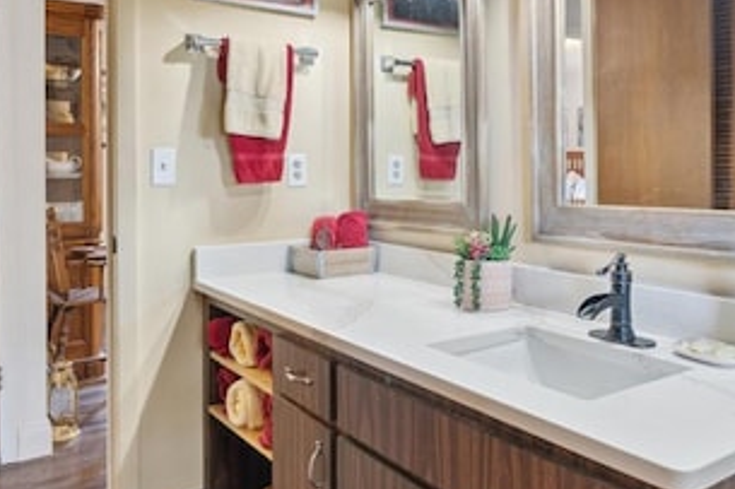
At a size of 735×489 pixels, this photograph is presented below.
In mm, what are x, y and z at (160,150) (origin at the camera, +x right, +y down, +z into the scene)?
(-630, -303, 2335)

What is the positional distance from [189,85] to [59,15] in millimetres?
2585

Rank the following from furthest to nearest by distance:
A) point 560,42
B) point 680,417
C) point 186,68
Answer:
point 186,68 > point 560,42 > point 680,417

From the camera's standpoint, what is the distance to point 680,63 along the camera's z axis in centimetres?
147

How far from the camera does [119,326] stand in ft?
7.71

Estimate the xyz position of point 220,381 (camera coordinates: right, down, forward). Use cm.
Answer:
(-46, 44, 249)

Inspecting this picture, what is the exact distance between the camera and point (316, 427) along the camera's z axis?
1.70 m

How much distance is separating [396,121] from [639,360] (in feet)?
4.25

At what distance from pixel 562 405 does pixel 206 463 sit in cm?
172

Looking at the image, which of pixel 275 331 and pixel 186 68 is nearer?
pixel 275 331

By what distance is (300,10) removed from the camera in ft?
8.19

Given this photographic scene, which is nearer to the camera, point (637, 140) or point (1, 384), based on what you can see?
point (637, 140)

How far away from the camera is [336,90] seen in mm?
2608

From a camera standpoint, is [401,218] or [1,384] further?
[1,384]

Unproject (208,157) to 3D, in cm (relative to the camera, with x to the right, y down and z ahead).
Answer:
(-50, -29, 243)

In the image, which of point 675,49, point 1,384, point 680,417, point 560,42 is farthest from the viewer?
point 1,384

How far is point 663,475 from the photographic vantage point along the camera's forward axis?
880mm

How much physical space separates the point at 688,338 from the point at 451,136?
1.00 meters

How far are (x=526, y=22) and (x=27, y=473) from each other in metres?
2.55

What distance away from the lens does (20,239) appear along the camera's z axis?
10.1 ft

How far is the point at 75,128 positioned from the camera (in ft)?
14.7

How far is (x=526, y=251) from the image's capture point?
6.23 ft

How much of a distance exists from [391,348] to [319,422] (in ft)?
1.13
